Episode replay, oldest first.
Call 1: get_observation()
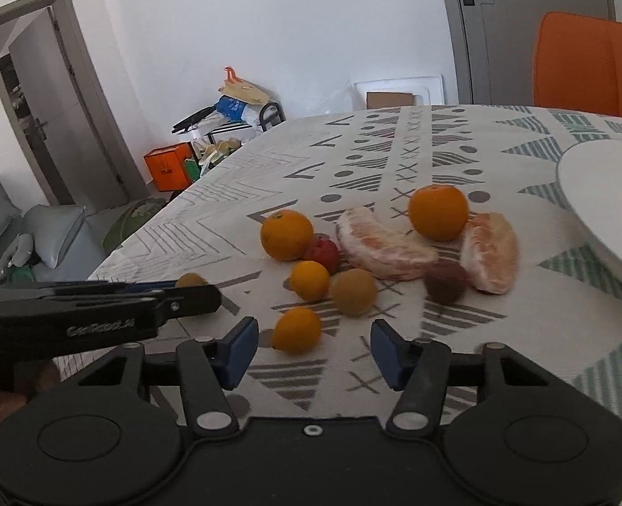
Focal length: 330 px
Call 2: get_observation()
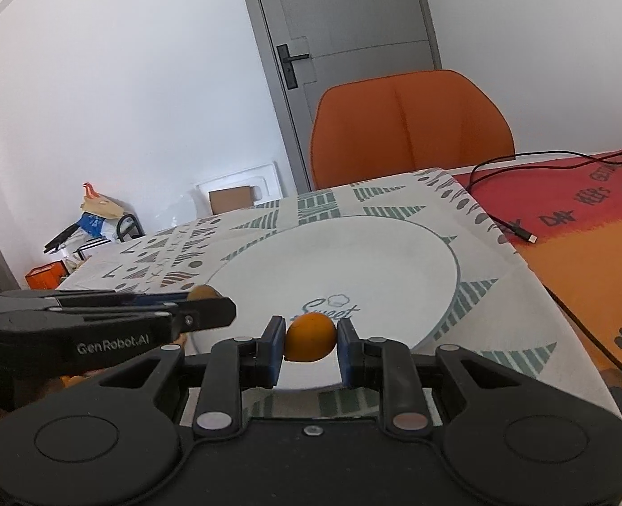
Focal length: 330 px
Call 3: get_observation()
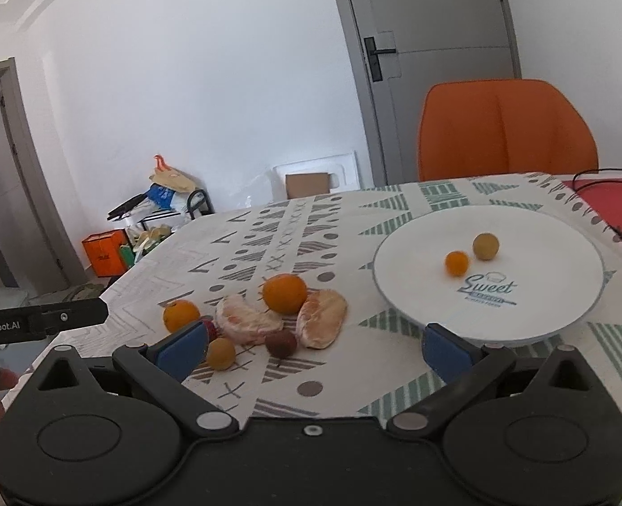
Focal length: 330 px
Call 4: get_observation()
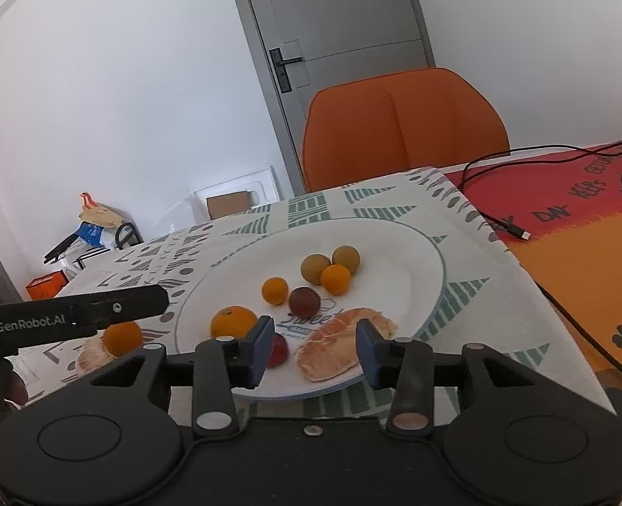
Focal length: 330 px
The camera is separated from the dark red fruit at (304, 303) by 25.1 cm.
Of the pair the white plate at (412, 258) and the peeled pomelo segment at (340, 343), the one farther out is the white plate.
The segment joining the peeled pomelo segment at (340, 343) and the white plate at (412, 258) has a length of 9.1 cm.
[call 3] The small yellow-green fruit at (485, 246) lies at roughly 28.6 cm from the camera.
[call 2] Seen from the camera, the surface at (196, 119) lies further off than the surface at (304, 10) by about 26.5 cm.
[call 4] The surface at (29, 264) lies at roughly 193.3 cm from the camera.
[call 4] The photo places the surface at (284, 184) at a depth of 172.1 cm.
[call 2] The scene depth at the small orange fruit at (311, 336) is 12.4 cm.
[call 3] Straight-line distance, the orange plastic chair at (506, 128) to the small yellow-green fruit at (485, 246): 56.9 cm.
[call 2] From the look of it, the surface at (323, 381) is 17.1 cm from the camera.
